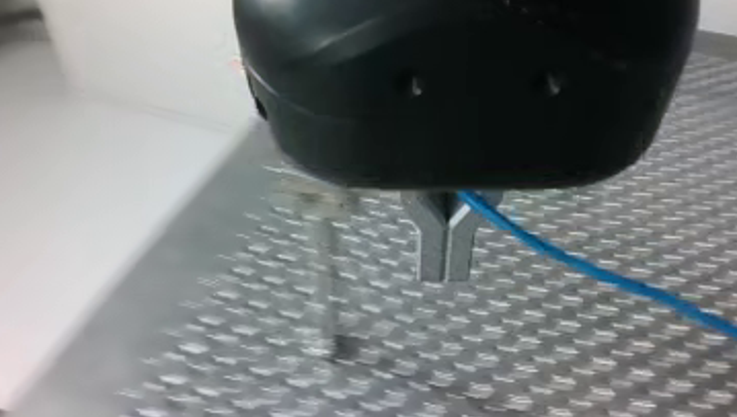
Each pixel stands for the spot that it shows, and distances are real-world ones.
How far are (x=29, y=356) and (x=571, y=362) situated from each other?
114.5cm

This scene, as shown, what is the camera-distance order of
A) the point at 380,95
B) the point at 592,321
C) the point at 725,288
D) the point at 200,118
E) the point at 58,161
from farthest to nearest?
the point at 200,118, the point at 58,161, the point at 725,288, the point at 592,321, the point at 380,95

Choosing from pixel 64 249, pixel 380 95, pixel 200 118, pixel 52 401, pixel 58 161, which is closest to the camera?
pixel 380 95

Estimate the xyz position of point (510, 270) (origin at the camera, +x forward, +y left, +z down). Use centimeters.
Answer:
(38.7, -8.9, 3.9)

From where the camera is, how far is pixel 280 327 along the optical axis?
0.348 m

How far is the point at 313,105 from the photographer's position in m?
0.085

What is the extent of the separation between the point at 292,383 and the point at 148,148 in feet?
4.696

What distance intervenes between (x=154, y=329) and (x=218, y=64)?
1.306 meters

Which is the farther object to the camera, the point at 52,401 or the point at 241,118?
the point at 241,118

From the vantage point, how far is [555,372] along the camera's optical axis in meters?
0.330

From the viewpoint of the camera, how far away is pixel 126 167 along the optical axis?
1.578 m

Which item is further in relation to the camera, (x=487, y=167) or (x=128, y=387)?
(x=128, y=387)

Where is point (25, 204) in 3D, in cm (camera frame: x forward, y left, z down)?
(147.3, 78.5, -0.9)

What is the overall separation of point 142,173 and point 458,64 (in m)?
1.589

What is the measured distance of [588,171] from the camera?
0.303ft

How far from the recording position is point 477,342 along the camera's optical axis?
34.5 cm

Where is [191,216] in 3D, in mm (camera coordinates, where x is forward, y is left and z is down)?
(414, 115, 6)

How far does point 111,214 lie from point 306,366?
1.256 m

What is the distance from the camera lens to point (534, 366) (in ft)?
1.093

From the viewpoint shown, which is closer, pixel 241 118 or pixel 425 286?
pixel 425 286

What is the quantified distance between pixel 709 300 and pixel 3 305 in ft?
4.257

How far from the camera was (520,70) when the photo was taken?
79 mm

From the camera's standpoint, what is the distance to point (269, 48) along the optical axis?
0.083 meters
